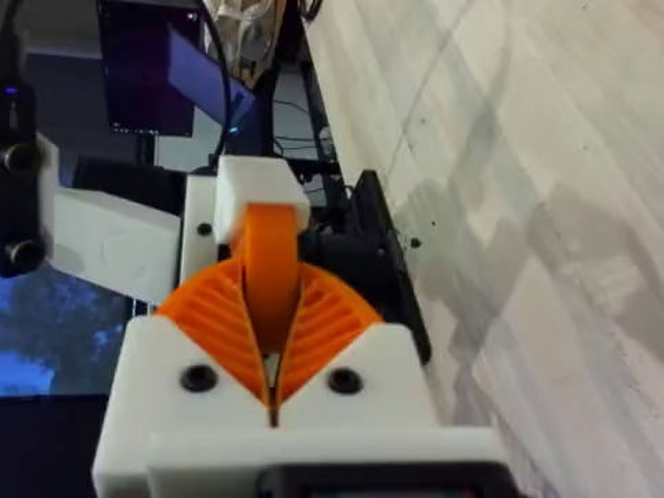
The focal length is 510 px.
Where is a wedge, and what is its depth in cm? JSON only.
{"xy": [270, 263], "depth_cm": 17.2}
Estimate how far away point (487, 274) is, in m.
0.326
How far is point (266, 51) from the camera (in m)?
1.372
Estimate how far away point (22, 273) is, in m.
0.319
